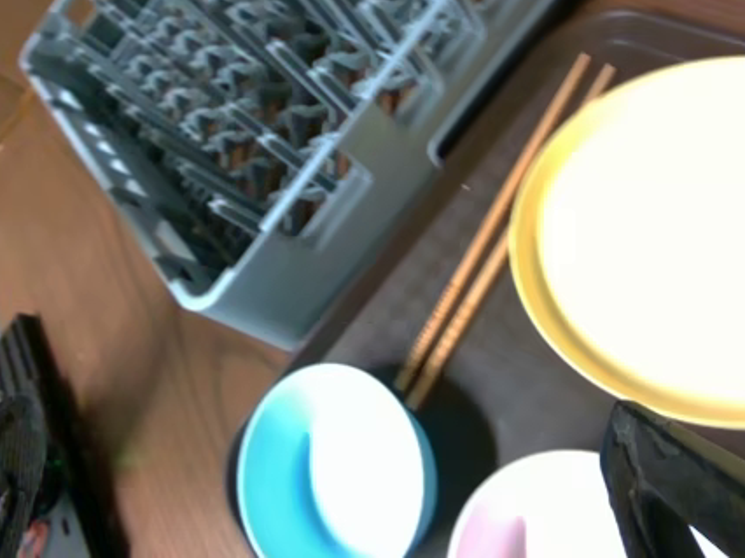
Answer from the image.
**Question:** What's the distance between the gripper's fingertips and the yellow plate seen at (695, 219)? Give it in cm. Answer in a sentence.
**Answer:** From the end effector fingertips to the yellow plate seen at (695, 219) it is 28.0 centimetres.

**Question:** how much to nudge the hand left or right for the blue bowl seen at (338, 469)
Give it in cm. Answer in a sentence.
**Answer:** The TCP must translate sideways to align with the blue bowl seen at (338, 469), by 1.3 centimetres to the right.

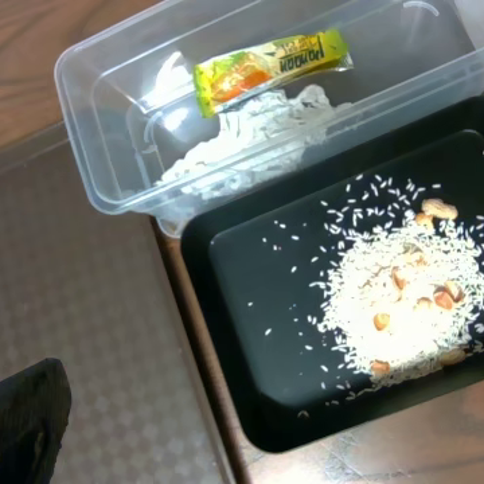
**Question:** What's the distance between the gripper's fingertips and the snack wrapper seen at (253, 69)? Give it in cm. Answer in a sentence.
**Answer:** From the end effector fingertips to the snack wrapper seen at (253, 69) it is 32.5 centimetres.

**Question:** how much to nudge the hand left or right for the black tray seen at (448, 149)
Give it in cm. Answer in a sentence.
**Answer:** The TCP must translate sideways to align with the black tray seen at (448, 149), by 13.8 centimetres to the right.

